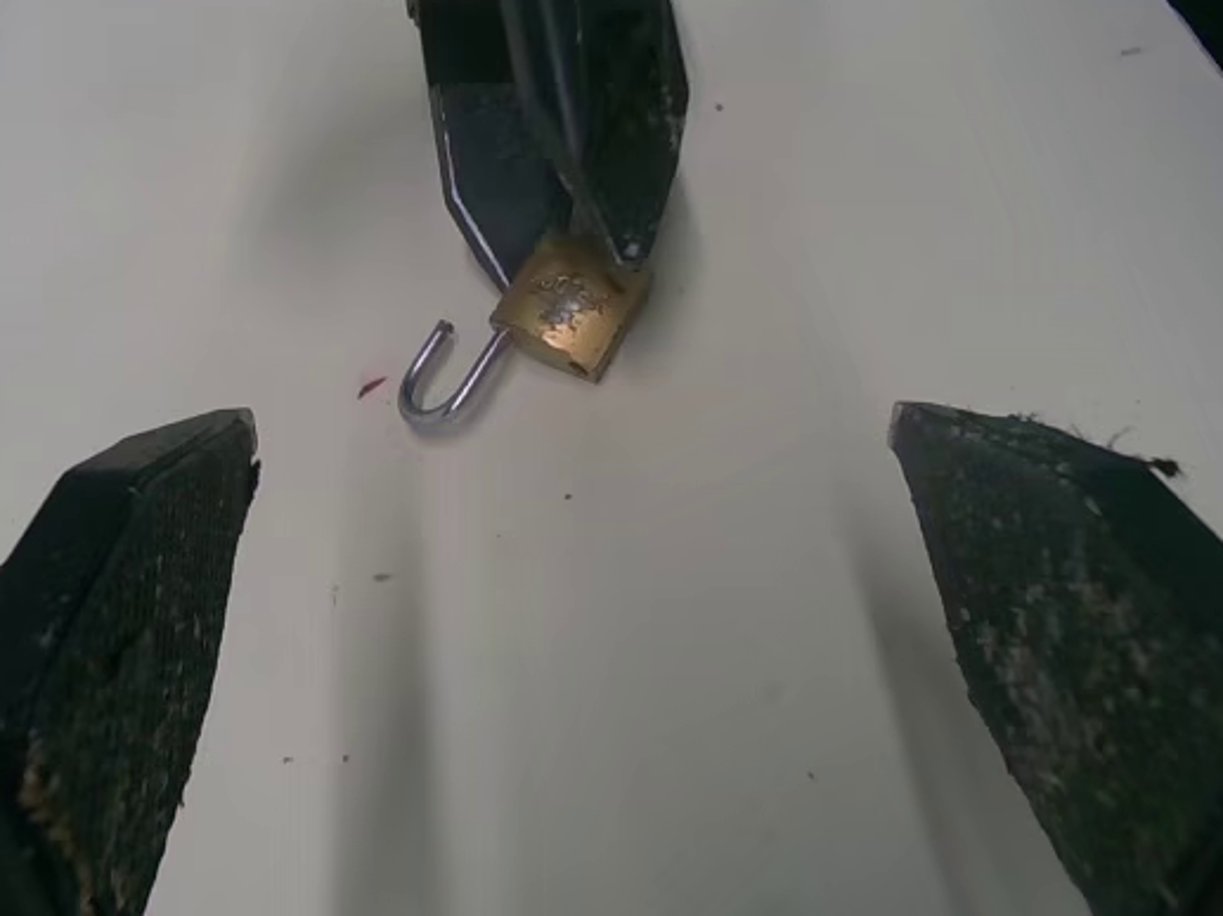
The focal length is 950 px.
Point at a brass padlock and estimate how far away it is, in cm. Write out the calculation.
Pixel: (568, 311)
Edges: (519, 273), (626, 334)
Apparent size = √((626 - 519)² + (334 - 273)²) = 123 px
Actual size ≈ 2.3 cm
Depth = focal length · actual size / apparent size = 950 · 2.3 / 123 = 17.8 cm
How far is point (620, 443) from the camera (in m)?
0.16
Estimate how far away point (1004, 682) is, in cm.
8.0
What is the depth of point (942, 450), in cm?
9.1
